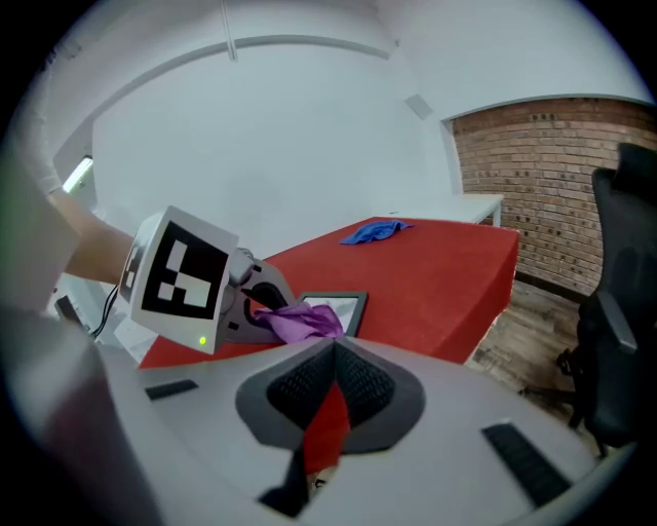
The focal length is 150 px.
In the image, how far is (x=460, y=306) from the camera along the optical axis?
0.20 metres

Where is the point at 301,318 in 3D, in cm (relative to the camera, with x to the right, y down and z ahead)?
(-3.8, 7.2, 18.2)

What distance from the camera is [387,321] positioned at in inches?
9.06

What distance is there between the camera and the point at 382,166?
958mm

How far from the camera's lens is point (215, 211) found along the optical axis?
0.66 meters

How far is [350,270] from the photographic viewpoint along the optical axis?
0.42m

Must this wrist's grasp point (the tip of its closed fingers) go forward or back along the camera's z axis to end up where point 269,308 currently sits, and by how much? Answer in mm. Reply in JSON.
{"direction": "forward", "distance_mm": 99}

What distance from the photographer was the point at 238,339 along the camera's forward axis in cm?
13.3

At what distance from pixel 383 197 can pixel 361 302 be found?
0.96m

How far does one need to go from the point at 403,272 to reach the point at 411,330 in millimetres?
164

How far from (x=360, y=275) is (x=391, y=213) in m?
0.76

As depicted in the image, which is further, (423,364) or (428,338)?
(428,338)

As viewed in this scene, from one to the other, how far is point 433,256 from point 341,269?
0.833 feet

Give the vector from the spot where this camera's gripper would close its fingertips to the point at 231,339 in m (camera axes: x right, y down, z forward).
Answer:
(-0.091, 0.024, 0.021)

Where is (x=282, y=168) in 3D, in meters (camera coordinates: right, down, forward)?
(-0.261, -0.488, 0.737)

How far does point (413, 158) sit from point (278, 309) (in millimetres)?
1431

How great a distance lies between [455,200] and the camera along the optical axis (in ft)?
2.93

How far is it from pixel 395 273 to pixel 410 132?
1352 mm

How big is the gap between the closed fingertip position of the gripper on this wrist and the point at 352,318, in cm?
14.7

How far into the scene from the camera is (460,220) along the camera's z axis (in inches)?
20.73

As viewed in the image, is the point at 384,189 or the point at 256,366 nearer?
the point at 256,366

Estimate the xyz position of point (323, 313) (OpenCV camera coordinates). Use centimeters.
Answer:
(-1.0, 6.8, 19.2)

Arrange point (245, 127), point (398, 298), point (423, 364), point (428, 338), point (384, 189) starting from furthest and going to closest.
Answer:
point (384, 189) > point (245, 127) > point (398, 298) > point (428, 338) > point (423, 364)

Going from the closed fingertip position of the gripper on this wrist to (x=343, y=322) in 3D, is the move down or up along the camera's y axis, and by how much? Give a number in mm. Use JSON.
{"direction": "down", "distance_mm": 48}

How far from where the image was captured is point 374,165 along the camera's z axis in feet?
3.06

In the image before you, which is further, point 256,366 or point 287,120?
point 287,120

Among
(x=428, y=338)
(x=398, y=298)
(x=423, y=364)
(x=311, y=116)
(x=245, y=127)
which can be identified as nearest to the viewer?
(x=423, y=364)
